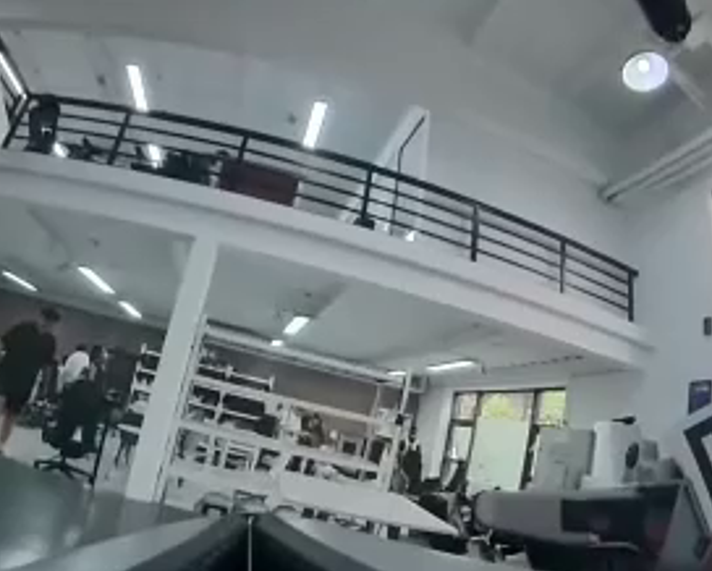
Pixel (163, 14) — depth in meters? Return JSON.
Answer:
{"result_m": 3.79}
What depth does the camera see pixel (315, 260) at in meters? Return JSON.
Answer:
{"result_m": 3.51}
Pixel (77, 464) from pixel (43, 208), distance in meters? Return JSON.
Answer:
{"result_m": 2.62}
Need to know how much deeper pixel (556, 121) is than pixel (341, 289). (in meters) Return JSON.
Answer:
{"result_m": 0.99}
Please report the distance between the lens and pixel (236, 200). (in meters) Return JSON.
Answer:
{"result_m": 3.35}
I'd like the distance from the camera to pixel (43, 208). (in meters) Return JSON.
Answer:
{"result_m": 3.07}
how far away is pixel (77, 464) from the camera in this shot
(in meters) Return JSON.
Answer:
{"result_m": 2.95}
